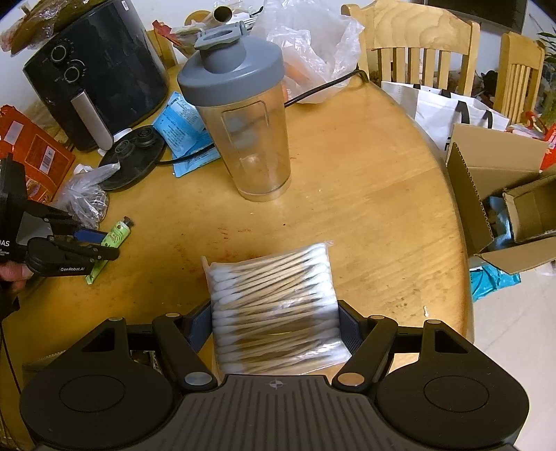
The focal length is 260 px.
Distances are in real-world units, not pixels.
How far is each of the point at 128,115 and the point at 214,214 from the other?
1.084 feet

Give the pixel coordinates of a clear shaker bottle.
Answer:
[243,132]

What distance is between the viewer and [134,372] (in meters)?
0.054

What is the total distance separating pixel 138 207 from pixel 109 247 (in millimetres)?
78

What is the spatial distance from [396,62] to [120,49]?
0.582 metres

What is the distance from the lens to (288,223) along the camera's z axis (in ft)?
0.962

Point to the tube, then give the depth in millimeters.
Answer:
(117,234), 307 millimeters

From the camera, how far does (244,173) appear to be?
0.880 ft

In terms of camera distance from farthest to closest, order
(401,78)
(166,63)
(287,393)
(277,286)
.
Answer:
(166,63), (401,78), (277,286), (287,393)

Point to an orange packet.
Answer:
[31,149]

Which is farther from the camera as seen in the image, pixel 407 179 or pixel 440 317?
pixel 407 179

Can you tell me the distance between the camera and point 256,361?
108 mm

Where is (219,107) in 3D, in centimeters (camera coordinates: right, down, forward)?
(-4.4, -10.5, 18.0)

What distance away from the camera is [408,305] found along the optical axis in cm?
22.9

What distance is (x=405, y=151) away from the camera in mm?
313

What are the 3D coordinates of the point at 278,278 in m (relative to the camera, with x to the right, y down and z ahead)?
(0.001, 0.017, 0.124)

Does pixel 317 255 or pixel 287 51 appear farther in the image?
pixel 287 51

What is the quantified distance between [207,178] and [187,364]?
31.4 centimetres

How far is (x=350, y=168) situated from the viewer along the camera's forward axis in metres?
0.313

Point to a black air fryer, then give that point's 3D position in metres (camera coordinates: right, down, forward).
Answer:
(101, 69), at (-0.314, -0.310, 0.310)

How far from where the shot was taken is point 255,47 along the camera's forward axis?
0.159 meters
